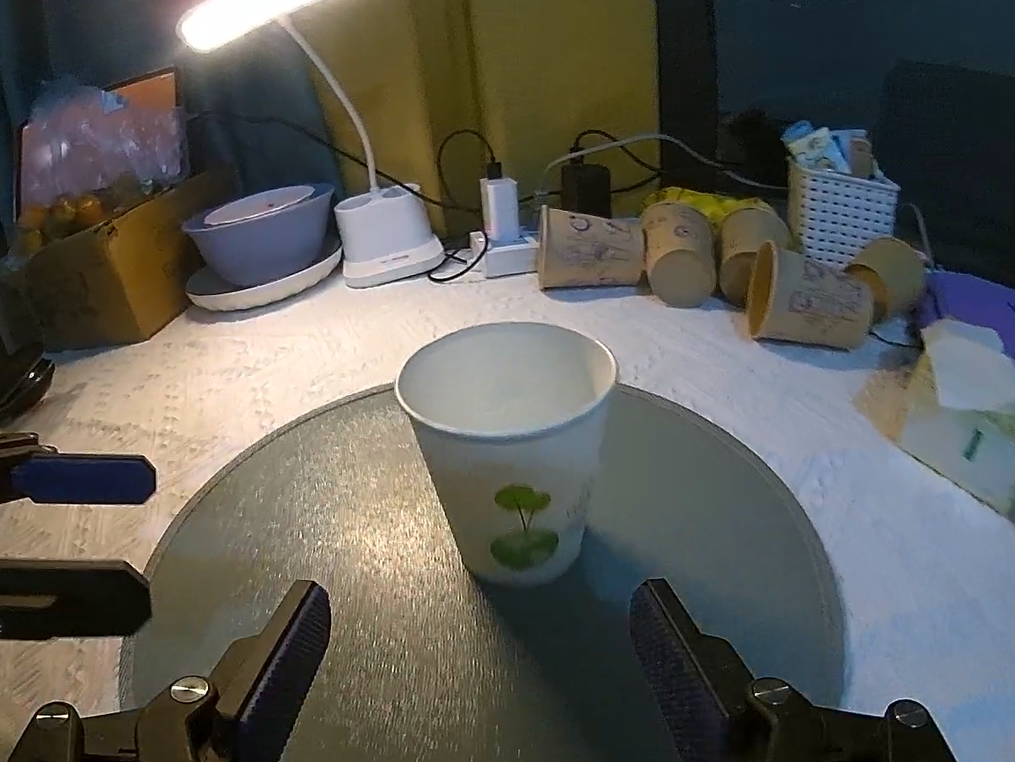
- What's the distance to the white cup at pixel x=508, y=452 from the camera position, in centimeters?
= 15.0
- What is the longest dimension of the white cup at pixel x=508, y=452, in centimeters?
= 9.8
- I need the width of the white cup at pixel x=508, y=452. (in centimeters)
= 6.1
